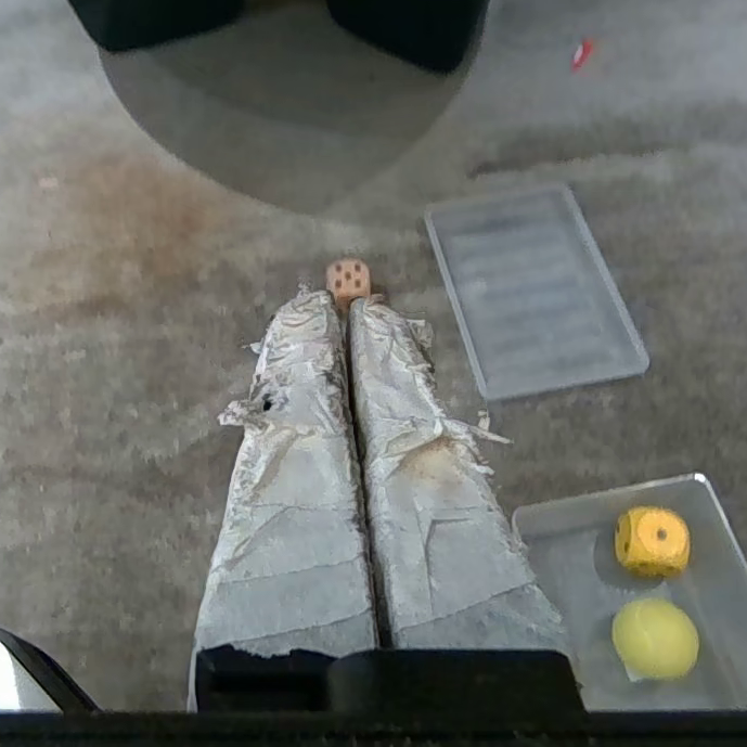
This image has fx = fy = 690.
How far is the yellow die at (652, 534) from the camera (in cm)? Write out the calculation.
Actual size ≈ 6.8 cm
Edges: (652, 506), (652, 578)
Size in pixels = 578 − 506 = 72 px
Distance = focal length × actual size / size in pixels = 690 × 6.8 / 72 = 65.2 cm
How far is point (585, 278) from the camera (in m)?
0.812
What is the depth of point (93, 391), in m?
0.805
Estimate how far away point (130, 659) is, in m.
0.661
